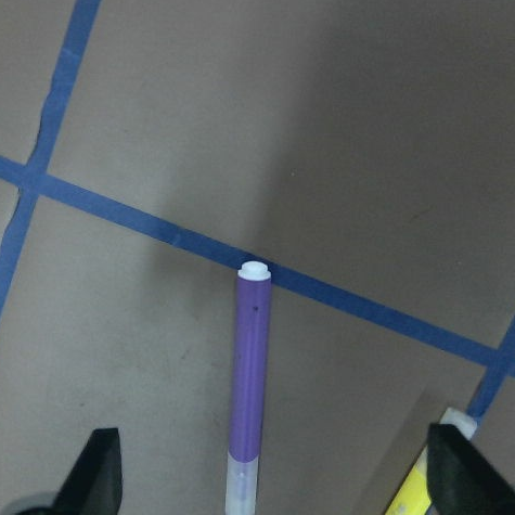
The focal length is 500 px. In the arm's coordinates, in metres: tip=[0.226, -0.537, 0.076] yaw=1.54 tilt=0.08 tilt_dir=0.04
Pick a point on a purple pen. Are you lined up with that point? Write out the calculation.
Purple pen: at (254, 286)
Where the gripper would land: (258, 349)
Offset right in the picture ≈ -0.001 m
Offset up in the picture ≈ 0.030 m
Picture right, in the arm's axes = (cos(yaw), sin(yaw)) = (cos(1.54), sin(1.54)) = (0.031, 1.000)
Picture up, in the arm's axes = (-sin(yaw), cos(yaw)) = (-1.000, 0.031)
Move = offset right × picture right + offset up × picture up = -0.001 × (0.031, 1.000) + 0.030 × (-1.000, 0.031) = (-0.030, 0.000) m
Goal = tip + move = (0.226, -0.537) + (-0.030, 0.000) = (0.196, -0.537) m
Distance to move = √((-0.030)² + 0.000²) = 0.030 m
Lined up (within 0.02 m)? 0.030 ≥ 0.02, so no
